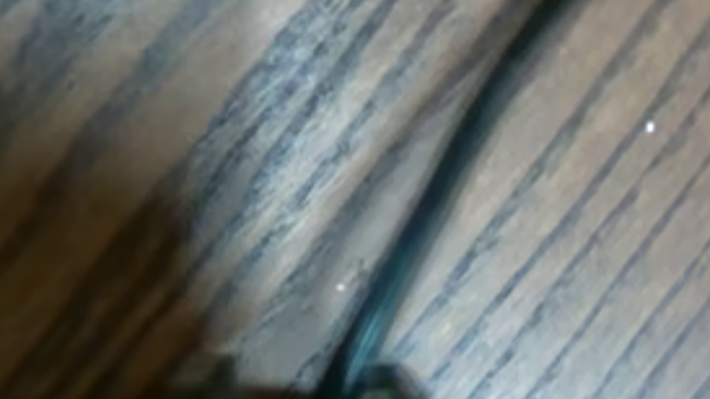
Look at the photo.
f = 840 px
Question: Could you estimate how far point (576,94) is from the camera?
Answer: Its depth is about 5.0 inches.

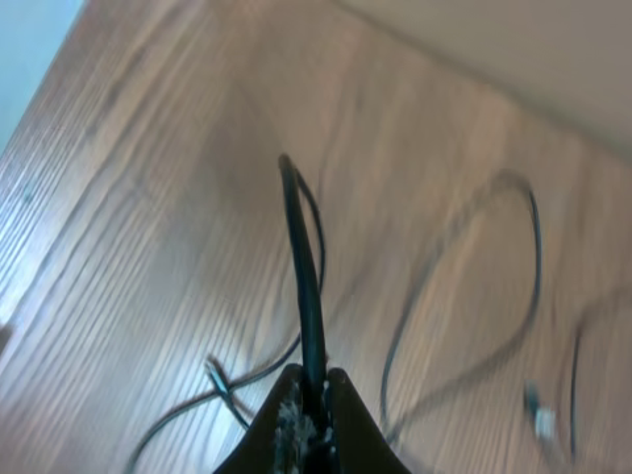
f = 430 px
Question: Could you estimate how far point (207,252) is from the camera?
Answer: Its depth is about 15.3 inches.

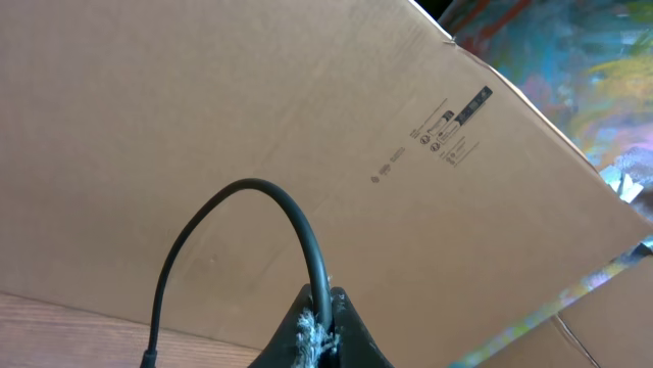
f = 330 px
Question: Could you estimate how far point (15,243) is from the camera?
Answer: Its depth is about 20.7 inches.

